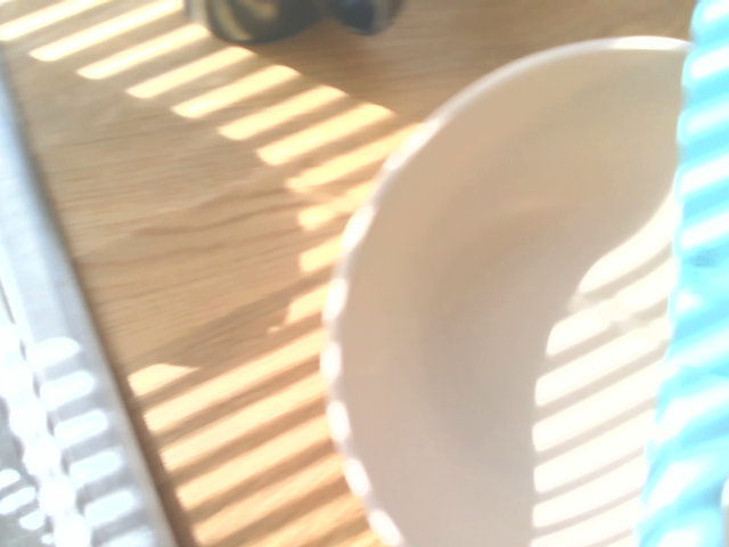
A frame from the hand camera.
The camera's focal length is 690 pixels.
The distance between the lens and the bowl at (480, 343) is 31.9 centimeters.
Seen from the camera, the spot at (622, 381) lies at a depth of 32.1 centimeters.
The z-distance from the camera to the spot at (99, 364) is 32.3 centimeters.
From the spot at (237, 91) to the bowl at (480, 343) it is 17.3 centimeters.
The picture puts the spot at (237, 91) at a depth of 34.8 centimeters.
The direct distance between the spot at (622, 381) and the spot at (99, 364) works out to 24.2 centimeters.
The distance from the camera to the spot at (216, 445) is 32.2 centimeters.
In camera coordinates, the spot at (326, 452) has a depth of 32.4 centimeters.
